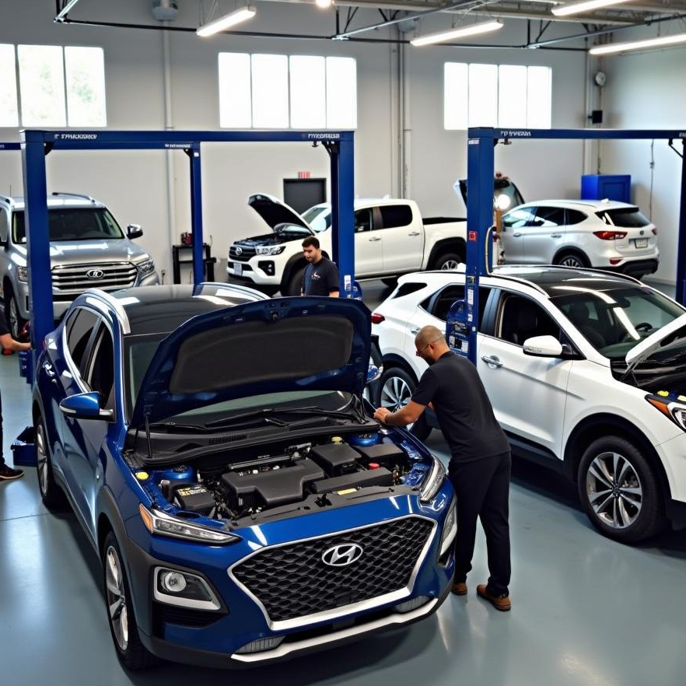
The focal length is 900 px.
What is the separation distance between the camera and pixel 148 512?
4081mm

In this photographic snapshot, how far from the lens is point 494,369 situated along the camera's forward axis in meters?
6.98

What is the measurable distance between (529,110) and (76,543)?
1838cm

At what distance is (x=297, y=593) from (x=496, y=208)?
13.7 m

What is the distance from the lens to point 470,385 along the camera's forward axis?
15.9 feet

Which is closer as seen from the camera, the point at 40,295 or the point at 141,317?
the point at 141,317

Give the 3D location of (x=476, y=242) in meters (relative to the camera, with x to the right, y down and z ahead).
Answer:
(1.13, -0.85, 7.59)

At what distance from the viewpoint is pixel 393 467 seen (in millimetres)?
4904

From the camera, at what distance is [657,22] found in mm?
18648

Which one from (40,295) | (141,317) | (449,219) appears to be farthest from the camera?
(449,219)

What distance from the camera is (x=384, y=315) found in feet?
27.4

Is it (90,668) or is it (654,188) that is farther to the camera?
(654,188)

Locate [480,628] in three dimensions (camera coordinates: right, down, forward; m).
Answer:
(0.75, 1.55, 4.88)

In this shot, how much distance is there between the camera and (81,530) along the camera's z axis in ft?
20.5

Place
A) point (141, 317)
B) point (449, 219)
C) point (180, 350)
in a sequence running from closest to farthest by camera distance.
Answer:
point (180, 350)
point (141, 317)
point (449, 219)

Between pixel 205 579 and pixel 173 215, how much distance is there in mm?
15261

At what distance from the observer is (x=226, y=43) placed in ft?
60.6

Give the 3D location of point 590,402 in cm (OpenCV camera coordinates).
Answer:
(167, 40, 605)

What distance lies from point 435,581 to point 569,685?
0.80 meters

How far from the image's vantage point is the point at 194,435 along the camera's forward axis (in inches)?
185

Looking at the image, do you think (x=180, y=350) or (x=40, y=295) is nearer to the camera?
(x=180, y=350)

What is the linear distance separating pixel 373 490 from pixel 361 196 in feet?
53.9

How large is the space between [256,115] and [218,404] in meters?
15.1
